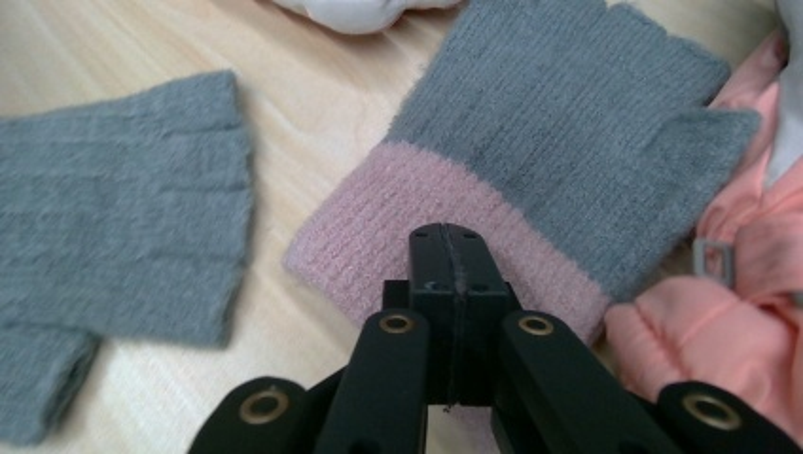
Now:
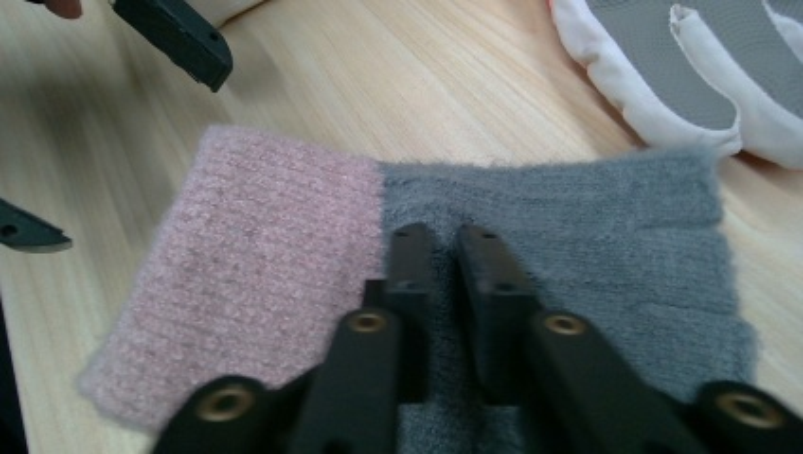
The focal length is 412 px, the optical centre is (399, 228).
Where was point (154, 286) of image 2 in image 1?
out of view
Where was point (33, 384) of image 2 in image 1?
out of view
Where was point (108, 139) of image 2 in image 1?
out of view
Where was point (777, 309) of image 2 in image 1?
[301, 200]
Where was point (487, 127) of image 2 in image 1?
[80, 66]
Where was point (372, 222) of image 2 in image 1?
out of view
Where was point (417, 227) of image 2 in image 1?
moved
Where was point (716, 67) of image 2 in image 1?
out of view
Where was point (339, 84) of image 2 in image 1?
out of view
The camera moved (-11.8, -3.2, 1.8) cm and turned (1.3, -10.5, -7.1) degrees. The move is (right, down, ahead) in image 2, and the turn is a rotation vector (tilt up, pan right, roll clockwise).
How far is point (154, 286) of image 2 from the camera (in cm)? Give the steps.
In image 1: out of view, so can't triangulate
Estimated depth ≈ 10.2 cm
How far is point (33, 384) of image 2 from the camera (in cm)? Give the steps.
In image 1: out of view, so can't triangulate
Estimated depth ≈ 14.4 cm
